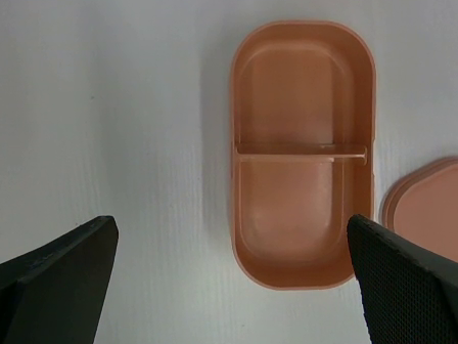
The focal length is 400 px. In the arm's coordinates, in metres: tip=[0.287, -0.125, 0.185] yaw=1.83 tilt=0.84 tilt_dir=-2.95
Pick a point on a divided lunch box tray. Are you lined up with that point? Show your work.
Divided lunch box tray: pixel (303, 81)
Spot straight below the gripper: (216, 191)
Offset right in the picture ≈ 0.069 m
Offset up in the picture ≈ 0.086 m
Picture right, in the arm's axes = (cos(yaw), sin(yaw)) = (cos(1.83), sin(1.83)) = (-0.256, 0.967)
Picture up, in the arm's axes = (-sin(yaw), cos(yaw)) = (-0.967, -0.256)
Move = offset right × picture right + offset up × picture up = 0.069 × (-0.256, 0.967) + 0.086 × (-0.967, -0.256) = (-0.101, 0.045) m
New position = tip + move = (0.287, -0.125) + (-0.101, 0.045) = (0.186, -0.080) m
Distance to move = √((-0.101)² + 0.045²) = 0.111 m
Lined up (within 0.02 m)? 0.111 ≥ 0.02, so no
